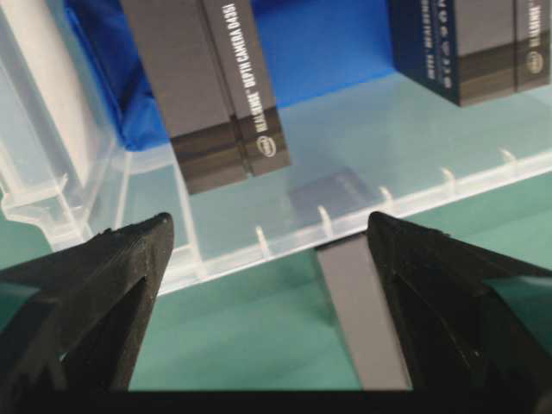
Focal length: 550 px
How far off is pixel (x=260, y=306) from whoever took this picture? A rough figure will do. The camera sees pixel (x=260, y=306) at a depth of 47 centimeters.
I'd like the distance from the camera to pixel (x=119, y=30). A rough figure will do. The estimated depth of pixel (x=119, y=30) from the camera is 32 centimeters.
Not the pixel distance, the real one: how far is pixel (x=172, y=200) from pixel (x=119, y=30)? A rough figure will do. distance from pixel (x=172, y=200) to pixel (x=119, y=30) is roughly 11 centimeters
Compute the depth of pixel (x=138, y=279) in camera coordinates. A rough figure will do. The depth of pixel (x=138, y=279) is 14 centimeters.
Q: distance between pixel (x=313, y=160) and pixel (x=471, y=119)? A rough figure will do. Pixel (x=313, y=160) and pixel (x=471, y=119) are 9 centimeters apart.
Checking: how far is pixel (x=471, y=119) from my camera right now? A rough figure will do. The depth of pixel (x=471, y=119) is 30 centimeters.
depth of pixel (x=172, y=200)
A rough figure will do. The distance from the camera to pixel (x=172, y=200) is 29 centimeters.
